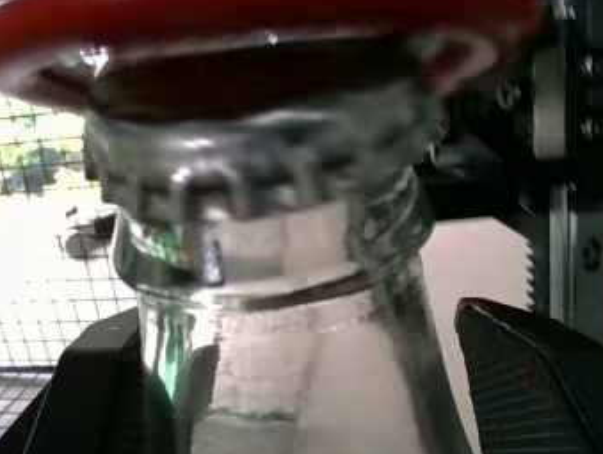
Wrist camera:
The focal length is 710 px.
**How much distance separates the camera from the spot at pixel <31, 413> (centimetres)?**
Around 7.4 centimetres.

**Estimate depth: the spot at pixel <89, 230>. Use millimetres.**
613 millimetres or so.

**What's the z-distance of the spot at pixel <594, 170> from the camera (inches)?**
The camera is 5.5 inches from the spot at pixel <594, 170>.

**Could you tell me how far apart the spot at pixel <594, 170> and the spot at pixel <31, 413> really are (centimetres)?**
Approximately 11.2 centimetres.

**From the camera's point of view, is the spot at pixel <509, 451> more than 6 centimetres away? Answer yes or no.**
Yes.

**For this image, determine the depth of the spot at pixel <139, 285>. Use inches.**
Looks like 3.0 inches.

